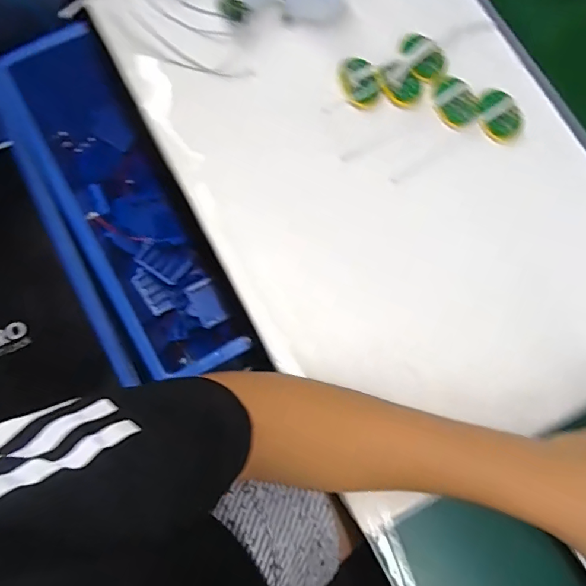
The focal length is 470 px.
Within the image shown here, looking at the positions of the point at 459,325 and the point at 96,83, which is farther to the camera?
the point at 96,83

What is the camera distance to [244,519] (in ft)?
1.720

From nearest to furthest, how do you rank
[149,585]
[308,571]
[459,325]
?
[149,585]
[459,325]
[308,571]

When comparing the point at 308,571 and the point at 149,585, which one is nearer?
the point at 149,585

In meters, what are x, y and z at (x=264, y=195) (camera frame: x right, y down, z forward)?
(-0.027, -0.093, 0.447)

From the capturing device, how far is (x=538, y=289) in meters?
0.437

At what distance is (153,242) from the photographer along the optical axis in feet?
2.314

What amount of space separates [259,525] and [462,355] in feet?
0.963

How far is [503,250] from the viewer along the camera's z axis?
448mm

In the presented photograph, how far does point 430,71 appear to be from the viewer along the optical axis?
0.475m

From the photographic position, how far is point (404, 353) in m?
0.423

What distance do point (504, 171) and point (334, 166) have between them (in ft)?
0.550

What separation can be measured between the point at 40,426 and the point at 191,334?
0.470m

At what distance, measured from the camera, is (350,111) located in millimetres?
464

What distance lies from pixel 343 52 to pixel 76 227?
391 mm

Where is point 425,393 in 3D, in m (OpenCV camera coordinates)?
(0.116, 0.088, 0.411)

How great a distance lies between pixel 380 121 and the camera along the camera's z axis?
1.526ft

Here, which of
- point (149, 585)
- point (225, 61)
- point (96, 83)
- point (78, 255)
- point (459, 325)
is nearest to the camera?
point (149, 585)

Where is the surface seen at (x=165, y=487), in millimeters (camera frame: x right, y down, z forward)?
(-74, 112, 271)

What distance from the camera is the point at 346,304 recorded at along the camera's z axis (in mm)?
436

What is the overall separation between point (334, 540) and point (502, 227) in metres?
0.383

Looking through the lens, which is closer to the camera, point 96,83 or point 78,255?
point 78,255

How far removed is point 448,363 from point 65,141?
749mm
